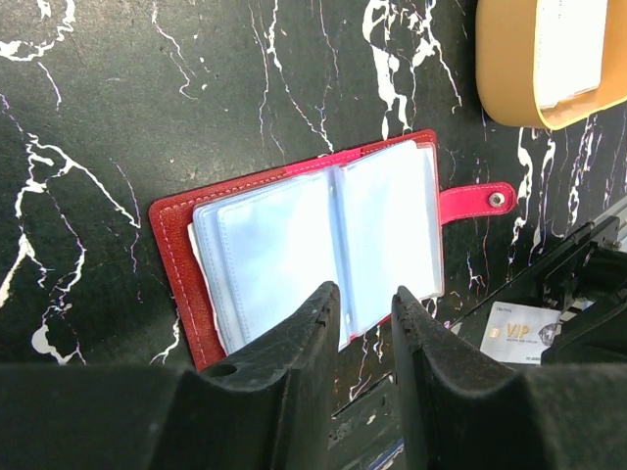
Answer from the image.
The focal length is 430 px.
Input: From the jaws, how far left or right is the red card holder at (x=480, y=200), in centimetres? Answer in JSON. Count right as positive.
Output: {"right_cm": 7.3}
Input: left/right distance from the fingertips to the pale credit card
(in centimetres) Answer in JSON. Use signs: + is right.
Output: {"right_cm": 13.7}
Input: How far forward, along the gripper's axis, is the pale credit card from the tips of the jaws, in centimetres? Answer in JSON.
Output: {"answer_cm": 9.8}
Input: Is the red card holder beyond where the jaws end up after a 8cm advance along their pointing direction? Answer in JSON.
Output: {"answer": true}
